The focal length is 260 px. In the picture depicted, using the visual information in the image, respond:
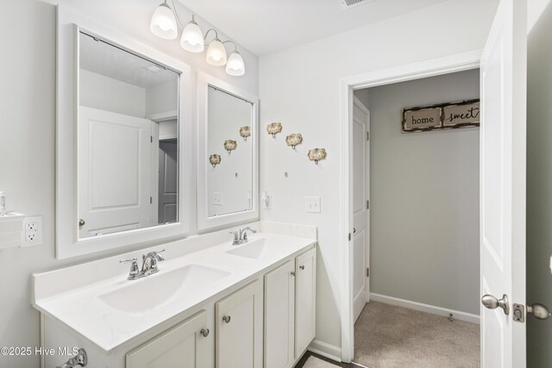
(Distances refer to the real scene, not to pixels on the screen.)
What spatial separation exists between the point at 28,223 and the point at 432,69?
222 centimetres

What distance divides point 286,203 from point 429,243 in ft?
5.13

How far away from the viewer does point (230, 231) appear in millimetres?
2000

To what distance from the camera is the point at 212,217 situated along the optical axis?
6.10 ft

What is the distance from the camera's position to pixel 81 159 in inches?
47.9

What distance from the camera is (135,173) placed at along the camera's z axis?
4.85 feet

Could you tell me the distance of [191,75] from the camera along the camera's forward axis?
5.62 ft

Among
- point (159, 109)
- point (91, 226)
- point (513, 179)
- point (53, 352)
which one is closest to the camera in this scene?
point (513, 179)

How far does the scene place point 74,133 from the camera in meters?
1.17

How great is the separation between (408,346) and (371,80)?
6.80 feet

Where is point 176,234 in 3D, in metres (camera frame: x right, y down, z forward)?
(-0.61, 0.31, 1.60)

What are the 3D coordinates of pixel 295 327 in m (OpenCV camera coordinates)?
(0.13, 0.96, 1.76)

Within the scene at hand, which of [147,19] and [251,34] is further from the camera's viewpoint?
[251,34]

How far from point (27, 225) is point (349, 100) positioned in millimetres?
1936

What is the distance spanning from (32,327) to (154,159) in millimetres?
922

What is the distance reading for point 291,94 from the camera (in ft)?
7.11

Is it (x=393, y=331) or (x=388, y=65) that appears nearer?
(x=388, y=65)

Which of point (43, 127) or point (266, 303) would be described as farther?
point (266, 303)

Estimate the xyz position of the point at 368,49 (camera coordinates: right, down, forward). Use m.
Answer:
(0.65, -0.95, 1.85)

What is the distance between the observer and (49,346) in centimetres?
104

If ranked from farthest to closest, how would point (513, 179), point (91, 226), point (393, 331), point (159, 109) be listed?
point (393, 331) → point (159, 109) → point (91, 226) → point (513, 179)

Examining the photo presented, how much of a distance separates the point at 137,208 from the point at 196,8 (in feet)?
4.27

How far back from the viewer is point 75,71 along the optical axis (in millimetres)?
1169
